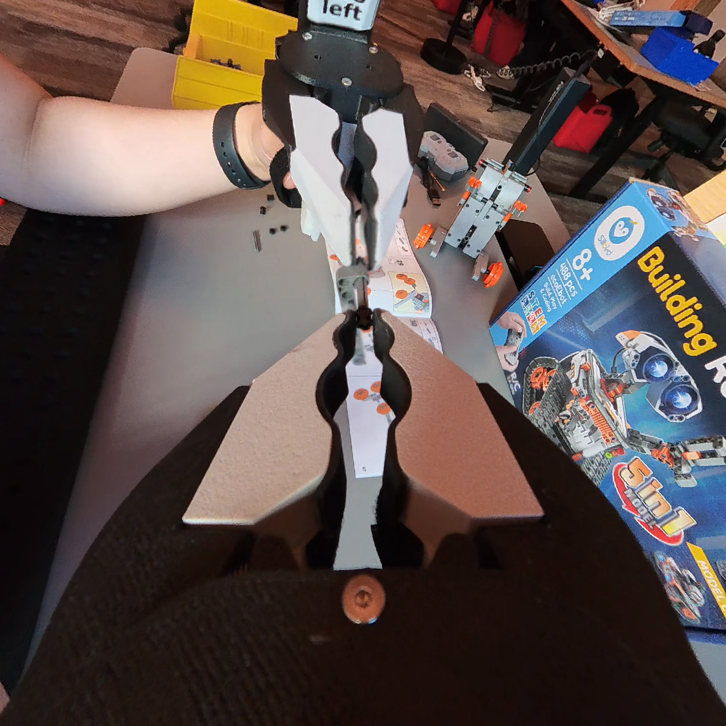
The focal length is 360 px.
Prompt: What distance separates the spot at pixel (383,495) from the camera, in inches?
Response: ~13.3 in.

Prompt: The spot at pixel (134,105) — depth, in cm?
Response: ~50.3 cm.

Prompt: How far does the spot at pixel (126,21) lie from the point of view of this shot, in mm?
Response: ~1849 mm.

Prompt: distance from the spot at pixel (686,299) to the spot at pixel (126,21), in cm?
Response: ~279.1 cm.

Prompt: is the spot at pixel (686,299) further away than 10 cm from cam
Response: Yep.

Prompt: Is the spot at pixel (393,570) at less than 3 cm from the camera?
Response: Nope.

